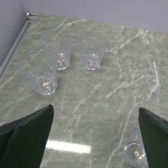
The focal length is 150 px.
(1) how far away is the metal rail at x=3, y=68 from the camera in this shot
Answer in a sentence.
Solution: The depth of the metal rail at x=3, y=68 is 46.4 cm.
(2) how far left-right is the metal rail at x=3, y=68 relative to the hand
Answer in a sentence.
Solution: I need to move sideways to line up with the metal rail at x=3, y=68, and the move is 30.7 cm to the left.
